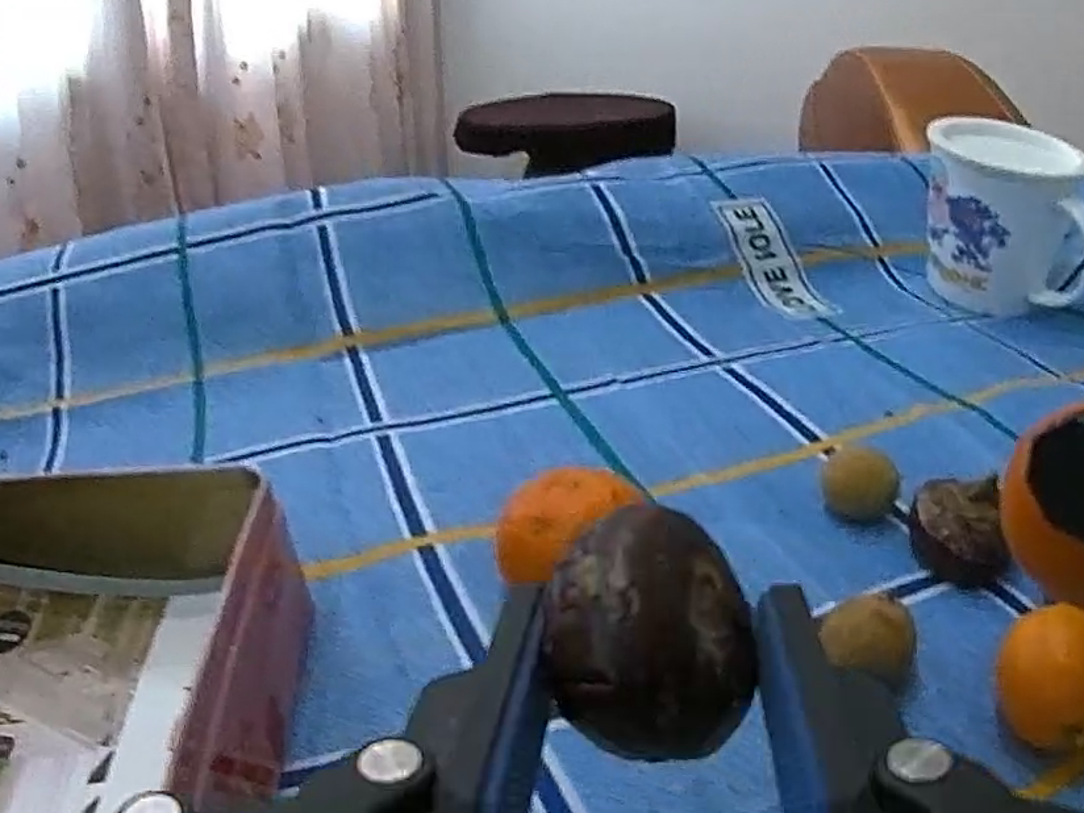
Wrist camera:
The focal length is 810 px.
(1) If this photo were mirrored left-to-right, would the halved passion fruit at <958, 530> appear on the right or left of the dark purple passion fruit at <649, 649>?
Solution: Left.
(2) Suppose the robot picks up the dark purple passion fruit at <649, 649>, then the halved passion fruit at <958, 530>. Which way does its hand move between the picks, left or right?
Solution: Right.
